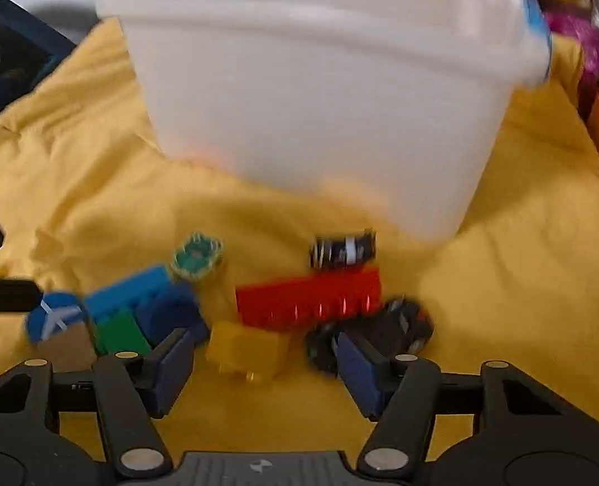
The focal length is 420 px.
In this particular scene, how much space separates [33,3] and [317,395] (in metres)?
1.181

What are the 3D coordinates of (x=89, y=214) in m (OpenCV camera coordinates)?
(-0.148, -0.020, 0.268)

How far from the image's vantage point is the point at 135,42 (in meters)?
0.239

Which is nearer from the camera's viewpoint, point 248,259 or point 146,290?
point 146,290

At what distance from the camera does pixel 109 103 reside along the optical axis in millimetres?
377

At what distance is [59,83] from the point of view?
1.223ft

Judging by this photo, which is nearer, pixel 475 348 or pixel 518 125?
pixel 475 348

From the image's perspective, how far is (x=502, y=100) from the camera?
0.175 metres

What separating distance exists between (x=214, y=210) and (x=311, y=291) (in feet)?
0.327

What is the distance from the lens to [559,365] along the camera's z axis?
192 millimetres

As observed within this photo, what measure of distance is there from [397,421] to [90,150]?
331 mm

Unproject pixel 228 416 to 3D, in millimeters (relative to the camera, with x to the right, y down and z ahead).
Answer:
(-33, 83, 185)

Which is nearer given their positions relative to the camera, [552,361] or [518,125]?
[552,361]

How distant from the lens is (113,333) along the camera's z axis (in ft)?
0.610

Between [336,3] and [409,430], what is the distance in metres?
0.347

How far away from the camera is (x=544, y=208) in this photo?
0.274m

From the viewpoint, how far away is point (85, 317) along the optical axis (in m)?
0.213

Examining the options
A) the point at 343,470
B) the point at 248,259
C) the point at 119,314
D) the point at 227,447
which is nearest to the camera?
the point at 343,470

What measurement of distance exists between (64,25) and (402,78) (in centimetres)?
106.4

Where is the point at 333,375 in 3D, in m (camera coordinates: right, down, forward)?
(0.018, 0.066, 0.200)

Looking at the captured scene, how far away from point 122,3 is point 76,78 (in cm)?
22.6

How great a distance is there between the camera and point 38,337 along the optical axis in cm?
20.1

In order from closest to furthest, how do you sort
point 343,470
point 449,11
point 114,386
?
1. point 343,470
2. point 114,386
3. point 449,11
